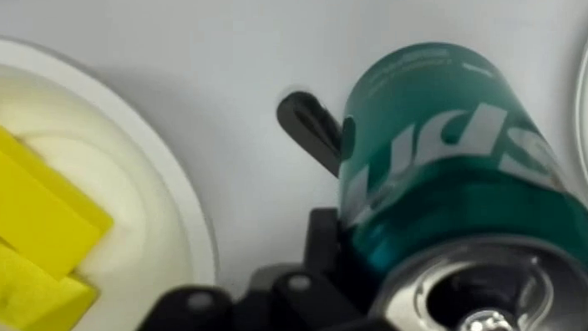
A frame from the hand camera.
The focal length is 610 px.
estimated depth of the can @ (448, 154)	13.7 cm
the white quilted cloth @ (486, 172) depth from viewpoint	Not found
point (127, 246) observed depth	25.3 cm
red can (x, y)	Not visible
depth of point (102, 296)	25.8 cm
